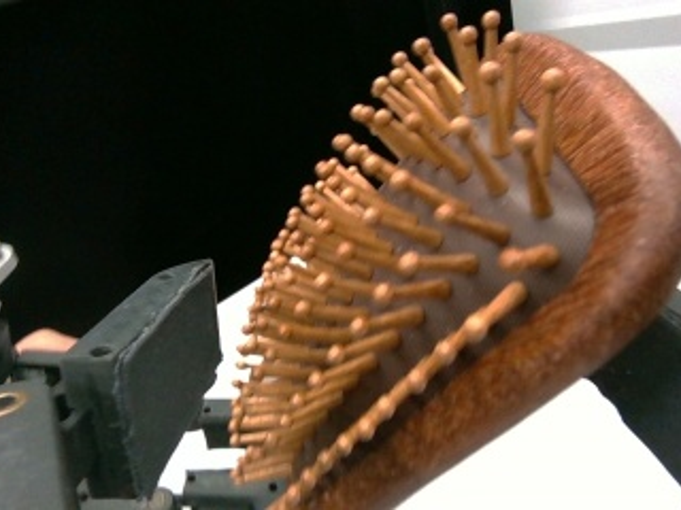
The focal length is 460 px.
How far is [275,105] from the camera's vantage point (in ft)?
4.220

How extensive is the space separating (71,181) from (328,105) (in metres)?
0.711

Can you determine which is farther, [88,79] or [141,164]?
[141,164]

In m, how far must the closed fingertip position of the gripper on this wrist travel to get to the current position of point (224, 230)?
1.265

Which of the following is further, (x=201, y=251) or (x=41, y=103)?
(x=201, y=251)

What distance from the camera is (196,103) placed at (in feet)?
3.839

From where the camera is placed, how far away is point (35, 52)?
94.5 centimetres

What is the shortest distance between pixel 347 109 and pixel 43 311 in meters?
0.979

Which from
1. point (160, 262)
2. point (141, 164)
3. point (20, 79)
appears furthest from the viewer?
point (160, 262)

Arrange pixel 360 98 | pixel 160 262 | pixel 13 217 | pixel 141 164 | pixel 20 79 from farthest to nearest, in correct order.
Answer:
pixel 360 98
pixel 160 262
pixel 141 164
pixel 13 217
pixel 20 79

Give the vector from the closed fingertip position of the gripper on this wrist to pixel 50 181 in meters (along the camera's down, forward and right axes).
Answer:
(-0.170, 0.931, -0.656)

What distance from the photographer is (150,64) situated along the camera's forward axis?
107.7 centimetres

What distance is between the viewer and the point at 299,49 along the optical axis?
1.274 meters

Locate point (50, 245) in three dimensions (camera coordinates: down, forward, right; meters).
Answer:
(-0.022, 1.088, -0.671)

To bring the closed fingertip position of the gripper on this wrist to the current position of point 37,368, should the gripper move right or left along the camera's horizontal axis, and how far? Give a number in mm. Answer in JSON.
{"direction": "left", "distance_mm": 125}

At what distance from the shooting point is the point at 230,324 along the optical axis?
0.411 m

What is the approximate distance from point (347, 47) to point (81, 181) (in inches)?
31.44

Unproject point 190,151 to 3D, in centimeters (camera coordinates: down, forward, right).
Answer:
(-26.6, 120.1, -38.4)

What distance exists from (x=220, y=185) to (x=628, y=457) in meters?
1.196

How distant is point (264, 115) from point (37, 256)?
655 mm

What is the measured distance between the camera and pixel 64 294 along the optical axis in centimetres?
114.0

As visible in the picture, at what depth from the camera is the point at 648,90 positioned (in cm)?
124.2

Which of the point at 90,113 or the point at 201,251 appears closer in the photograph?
the point at 90,113

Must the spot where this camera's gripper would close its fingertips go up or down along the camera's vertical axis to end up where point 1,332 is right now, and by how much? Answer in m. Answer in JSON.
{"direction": "down", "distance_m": 0.019}

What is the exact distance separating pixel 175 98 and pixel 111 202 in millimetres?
296

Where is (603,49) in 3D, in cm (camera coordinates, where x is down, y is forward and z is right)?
(-58.4, 127.7, 74.7)

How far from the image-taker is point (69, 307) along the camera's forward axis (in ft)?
3.786
